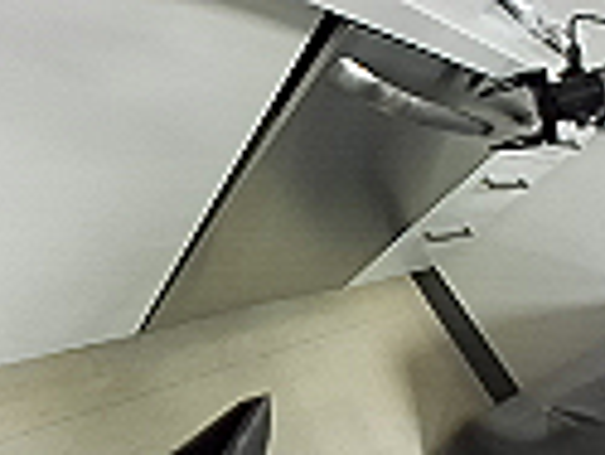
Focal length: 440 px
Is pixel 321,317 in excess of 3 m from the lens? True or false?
false

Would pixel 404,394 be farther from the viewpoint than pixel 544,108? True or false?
true

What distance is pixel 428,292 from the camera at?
The depth is 1.64 m.

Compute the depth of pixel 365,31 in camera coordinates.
0.47 m or so.

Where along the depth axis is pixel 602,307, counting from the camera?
Roughly 1.23 m.

